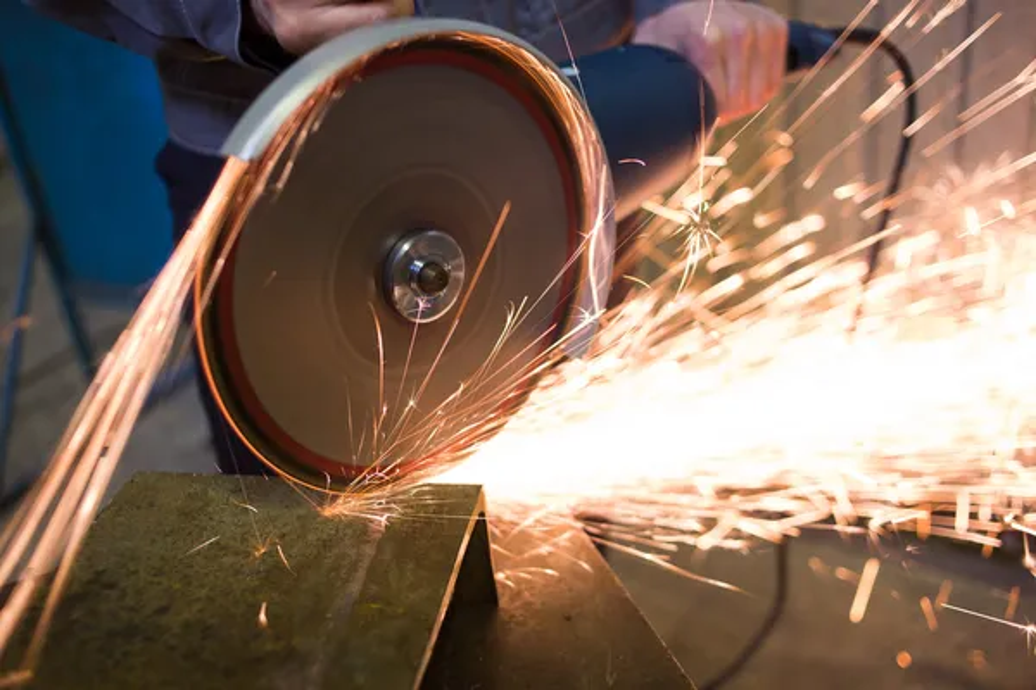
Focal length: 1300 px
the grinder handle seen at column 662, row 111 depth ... 0.881 meters
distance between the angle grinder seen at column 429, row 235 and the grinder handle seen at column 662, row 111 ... 0.213 meters
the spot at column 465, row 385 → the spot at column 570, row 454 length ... 0.292 meters
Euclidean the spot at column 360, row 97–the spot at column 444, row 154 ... 0.071 meters
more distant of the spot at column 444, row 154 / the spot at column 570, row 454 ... the spot at column 570, row 454
